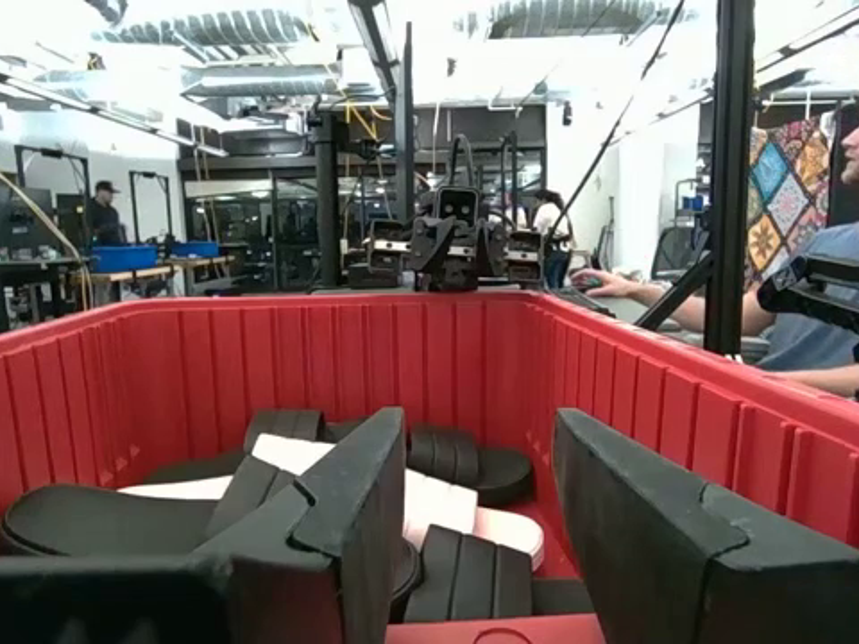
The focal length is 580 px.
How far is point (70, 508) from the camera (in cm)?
36.6
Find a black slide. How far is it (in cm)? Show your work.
Pixel: (476, 573)
Opposite edges: (425, 574), (530, 574)
Size in the image = 530 − 425 = 105 px
Real size ≈ 6.6 cm
Depth = focal length × real size / size in the image = 580 × 6.6 / 105 = 36.5 cm
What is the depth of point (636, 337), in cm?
34.2
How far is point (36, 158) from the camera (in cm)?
468.5
